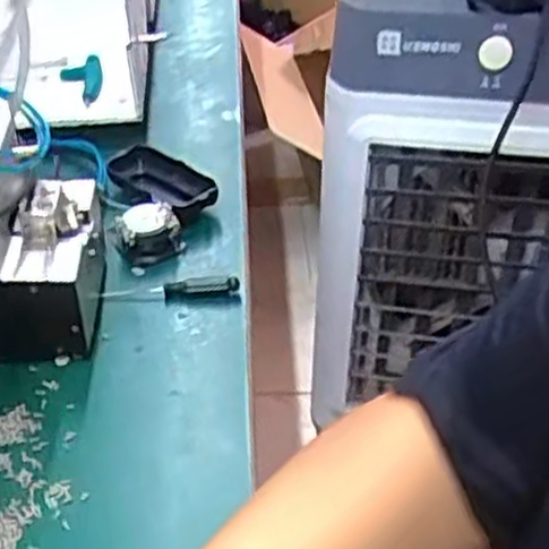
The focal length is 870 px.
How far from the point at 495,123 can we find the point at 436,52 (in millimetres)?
76

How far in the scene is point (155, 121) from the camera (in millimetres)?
899

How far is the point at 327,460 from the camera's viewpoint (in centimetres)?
43.7

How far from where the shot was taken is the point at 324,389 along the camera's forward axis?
3.336 ft

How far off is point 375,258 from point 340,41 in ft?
0.698

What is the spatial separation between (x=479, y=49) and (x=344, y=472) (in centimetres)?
43.8

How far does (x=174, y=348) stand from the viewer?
0.656 meters

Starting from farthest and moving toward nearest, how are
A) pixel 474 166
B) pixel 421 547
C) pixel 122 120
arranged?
1. pixel 122 120
2. pixel 474 166
3. pixel 421 547

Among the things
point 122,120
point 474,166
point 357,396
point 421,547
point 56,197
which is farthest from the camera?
point 357,396

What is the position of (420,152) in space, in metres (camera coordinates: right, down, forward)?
(0.123, -0.102, 0.794)

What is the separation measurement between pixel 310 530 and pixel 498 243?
0.535 metres

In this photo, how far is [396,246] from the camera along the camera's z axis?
0.870 metres

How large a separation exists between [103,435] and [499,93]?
41.9cm

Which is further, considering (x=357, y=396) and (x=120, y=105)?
(x=357, y=396)

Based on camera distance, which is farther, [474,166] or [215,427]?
[474,166]

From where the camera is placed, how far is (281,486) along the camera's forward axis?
1.410 ft

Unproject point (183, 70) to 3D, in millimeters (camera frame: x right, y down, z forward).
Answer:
(-103, -221, 985)

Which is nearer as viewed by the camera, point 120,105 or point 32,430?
point 32,430

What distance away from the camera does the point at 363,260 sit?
34.62 inches

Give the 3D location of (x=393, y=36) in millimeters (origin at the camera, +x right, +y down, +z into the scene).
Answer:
(93, -190, 754)

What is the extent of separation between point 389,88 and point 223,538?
0.478 metres

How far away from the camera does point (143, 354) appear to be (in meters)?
0.650

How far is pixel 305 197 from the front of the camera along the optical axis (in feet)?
6.606
